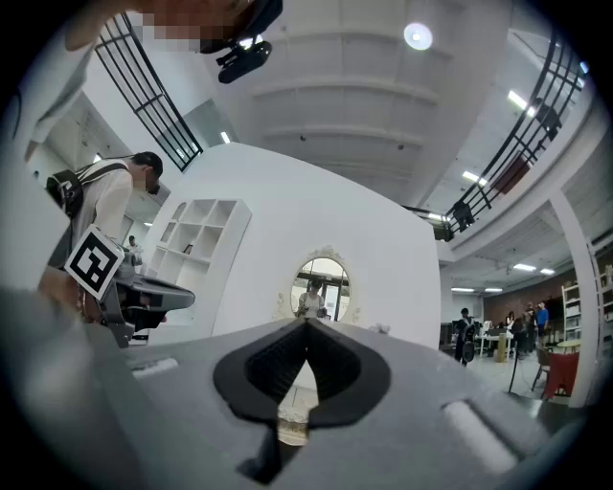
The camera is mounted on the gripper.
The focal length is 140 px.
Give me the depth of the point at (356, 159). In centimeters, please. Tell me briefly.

In this image, the depth of the point at (356, 159) is roughly 436.6 centimeters.

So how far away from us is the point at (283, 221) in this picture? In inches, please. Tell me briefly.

Looking through the camera, the point at (283, 221) is about 55.0 inches away.

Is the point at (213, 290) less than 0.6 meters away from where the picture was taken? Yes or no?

no

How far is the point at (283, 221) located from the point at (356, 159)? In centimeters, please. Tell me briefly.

The point at (283, 221) and the point at (356, 159) are 442.7 centimeters apart.

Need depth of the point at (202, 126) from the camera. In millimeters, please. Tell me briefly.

From where the picture was taken, the point at (202, 126) is about 3122 millimeters away.

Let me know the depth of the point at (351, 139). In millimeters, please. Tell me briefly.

The point at (351, 139) lies at roughly 3875 millimeters from the camera.

